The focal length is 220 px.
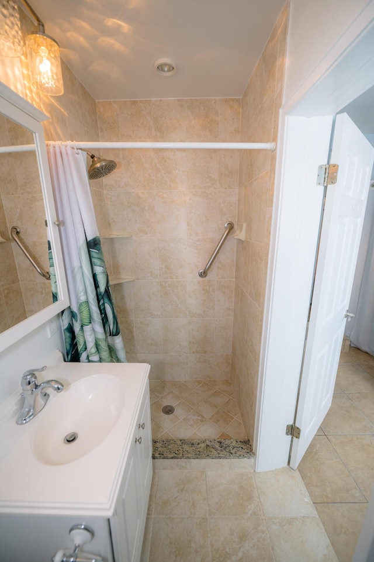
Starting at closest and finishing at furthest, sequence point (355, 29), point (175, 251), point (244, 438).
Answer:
point (355, 29) < point (244, 438) < point (175, 251)

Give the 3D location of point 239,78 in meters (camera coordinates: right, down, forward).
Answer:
(0.35, -1.35, 1.44)

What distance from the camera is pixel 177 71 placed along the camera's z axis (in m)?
1.35

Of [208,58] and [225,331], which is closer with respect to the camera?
[208,58]

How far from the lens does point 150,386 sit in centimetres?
207

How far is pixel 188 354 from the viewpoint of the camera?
83.3 inches

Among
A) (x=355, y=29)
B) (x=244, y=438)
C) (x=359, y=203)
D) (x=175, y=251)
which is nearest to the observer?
(x=355, y=29)

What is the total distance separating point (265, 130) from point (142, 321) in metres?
1.71

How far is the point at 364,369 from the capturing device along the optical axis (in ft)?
7.70

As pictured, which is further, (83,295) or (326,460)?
(326,460)

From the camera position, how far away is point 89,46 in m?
1.15

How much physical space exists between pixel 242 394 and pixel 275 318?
0.90 meters

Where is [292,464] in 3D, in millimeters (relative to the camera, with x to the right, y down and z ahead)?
(669, 1160, 1369)

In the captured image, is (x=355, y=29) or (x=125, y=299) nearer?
(x=355, y=29)

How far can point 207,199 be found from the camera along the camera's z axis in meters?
1.81

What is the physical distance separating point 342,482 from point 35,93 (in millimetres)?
2726

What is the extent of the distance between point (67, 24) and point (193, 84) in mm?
782

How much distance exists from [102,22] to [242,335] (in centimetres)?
197

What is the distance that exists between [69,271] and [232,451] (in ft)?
4.88

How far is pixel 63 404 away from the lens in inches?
36.3

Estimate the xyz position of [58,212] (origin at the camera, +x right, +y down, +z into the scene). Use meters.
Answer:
(-0.66, -0.35, 1.10)

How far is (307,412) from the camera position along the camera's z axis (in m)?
1.30

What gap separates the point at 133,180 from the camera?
1.78 meters
